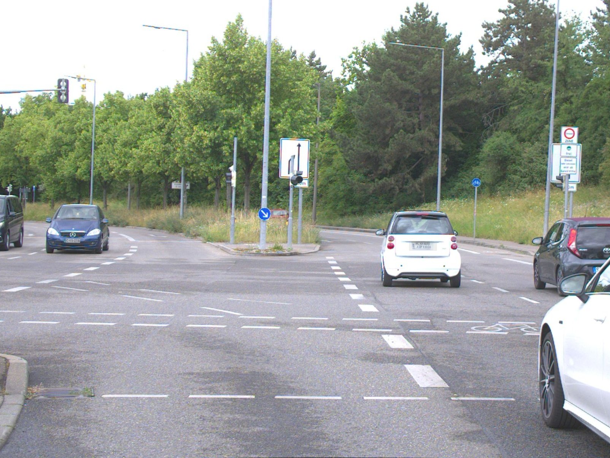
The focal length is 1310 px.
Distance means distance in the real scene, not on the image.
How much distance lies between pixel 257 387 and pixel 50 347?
11.2 feet

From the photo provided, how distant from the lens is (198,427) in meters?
9.03

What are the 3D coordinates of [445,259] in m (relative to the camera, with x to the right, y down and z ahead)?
(2.76, 0.60, 25.74)

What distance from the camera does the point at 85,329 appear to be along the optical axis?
51.5 feet

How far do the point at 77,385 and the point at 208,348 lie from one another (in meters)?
2.93

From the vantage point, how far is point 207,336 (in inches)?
592

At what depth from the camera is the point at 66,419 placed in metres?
9.21

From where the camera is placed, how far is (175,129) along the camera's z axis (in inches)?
3033

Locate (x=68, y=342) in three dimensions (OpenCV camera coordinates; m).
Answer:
(-2.54, 1.21, 14.05)

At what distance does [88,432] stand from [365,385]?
309cm

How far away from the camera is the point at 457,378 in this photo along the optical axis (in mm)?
11555

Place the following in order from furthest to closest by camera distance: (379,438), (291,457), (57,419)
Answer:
(57,419), (379,438), (291,457)

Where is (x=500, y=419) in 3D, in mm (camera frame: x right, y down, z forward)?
(1415, 1374, 9469)

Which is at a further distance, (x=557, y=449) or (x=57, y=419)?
(x=57, y=419)

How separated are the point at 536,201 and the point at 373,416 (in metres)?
68.1

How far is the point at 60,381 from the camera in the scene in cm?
1111

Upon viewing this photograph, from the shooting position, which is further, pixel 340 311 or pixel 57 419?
pixel 340 311

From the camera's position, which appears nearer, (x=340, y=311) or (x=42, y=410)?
(x=42, y=410)

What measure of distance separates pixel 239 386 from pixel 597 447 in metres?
3.60

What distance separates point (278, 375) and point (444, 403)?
2.02 m

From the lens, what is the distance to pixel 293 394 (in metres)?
10.5

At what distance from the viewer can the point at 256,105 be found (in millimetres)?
62752

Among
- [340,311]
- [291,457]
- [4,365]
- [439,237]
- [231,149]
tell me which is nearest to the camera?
[291,457]
